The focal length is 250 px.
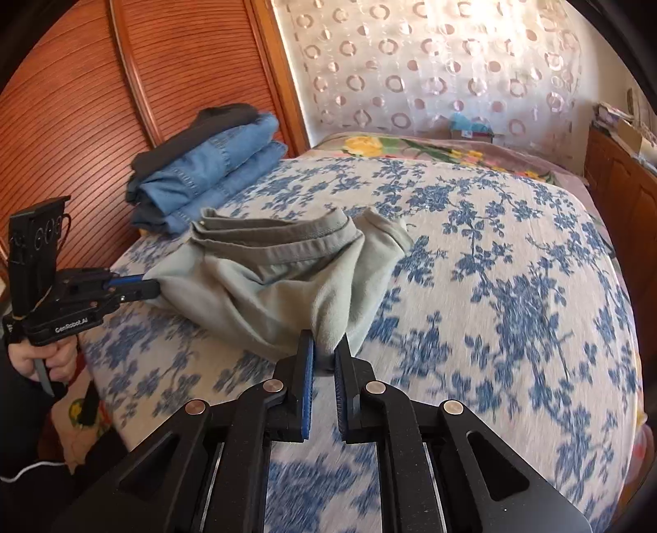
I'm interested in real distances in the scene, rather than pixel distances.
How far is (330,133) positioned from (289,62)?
0.817 metres

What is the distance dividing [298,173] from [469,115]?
1.796 meters

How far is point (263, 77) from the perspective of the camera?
3.207 feet

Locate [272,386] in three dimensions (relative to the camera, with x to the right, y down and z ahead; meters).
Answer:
(-0.016, 0.038, 0.076)

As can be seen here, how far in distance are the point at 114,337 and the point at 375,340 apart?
11.06 inches

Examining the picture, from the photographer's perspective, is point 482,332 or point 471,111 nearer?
point 482,332

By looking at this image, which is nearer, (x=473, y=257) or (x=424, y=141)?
(x=473, y=257)

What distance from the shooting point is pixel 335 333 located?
108mm

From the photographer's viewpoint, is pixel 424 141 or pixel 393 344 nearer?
pixel 393 344

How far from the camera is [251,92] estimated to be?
0.957 meters

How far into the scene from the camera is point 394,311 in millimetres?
172

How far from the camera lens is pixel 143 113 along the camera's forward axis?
58.3cm

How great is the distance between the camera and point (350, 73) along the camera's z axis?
5.120ft

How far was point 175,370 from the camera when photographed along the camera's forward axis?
0.171m

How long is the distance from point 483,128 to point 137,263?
79.32 inches

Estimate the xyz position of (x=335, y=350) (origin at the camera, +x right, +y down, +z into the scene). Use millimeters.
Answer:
(6, 33, 102)

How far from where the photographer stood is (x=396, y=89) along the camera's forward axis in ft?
4.964

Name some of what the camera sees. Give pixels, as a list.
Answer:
- wooden slatted door (82,103)
- pants (267,279)
